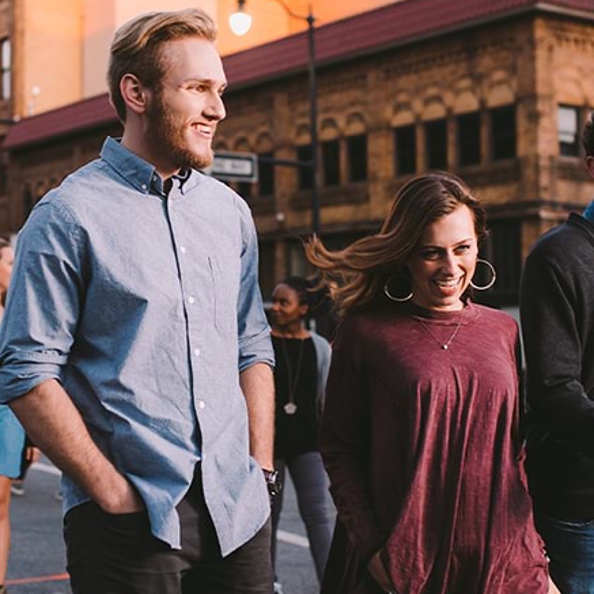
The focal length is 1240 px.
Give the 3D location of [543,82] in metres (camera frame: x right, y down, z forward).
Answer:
(6.57, -5.74, 32.91)

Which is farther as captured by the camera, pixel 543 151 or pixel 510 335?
pixel 543 151

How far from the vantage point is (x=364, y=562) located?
3229 millimetres

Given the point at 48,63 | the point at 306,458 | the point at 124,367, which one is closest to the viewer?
the point at 124,367

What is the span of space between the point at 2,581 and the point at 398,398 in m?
3.98

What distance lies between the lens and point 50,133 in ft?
166

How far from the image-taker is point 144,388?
2.85 meters

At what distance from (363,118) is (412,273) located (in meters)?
35.2

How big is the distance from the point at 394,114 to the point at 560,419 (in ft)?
113

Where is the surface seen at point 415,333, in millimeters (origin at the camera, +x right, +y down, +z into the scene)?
(316, 98, 3314)

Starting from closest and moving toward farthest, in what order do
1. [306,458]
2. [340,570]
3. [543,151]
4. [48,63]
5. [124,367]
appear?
1. [124,367]
2. [340,570]
3. [306,458]
4. [543,151]
5. [48,63]

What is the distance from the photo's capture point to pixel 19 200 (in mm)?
54106

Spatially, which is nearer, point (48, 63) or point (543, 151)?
point (543, 151)

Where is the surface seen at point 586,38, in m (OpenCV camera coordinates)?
(7.99, -7.13, 33.96)

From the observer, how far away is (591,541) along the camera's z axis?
3.50 metres

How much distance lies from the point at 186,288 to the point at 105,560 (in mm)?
647

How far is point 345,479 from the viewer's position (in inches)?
130

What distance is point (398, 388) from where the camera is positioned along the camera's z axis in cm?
321

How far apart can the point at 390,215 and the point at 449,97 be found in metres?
32.8

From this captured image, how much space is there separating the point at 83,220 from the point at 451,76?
3347cm

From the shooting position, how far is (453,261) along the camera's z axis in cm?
336

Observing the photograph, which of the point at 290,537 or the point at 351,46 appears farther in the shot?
the point at 351,46

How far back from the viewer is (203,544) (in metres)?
2.91
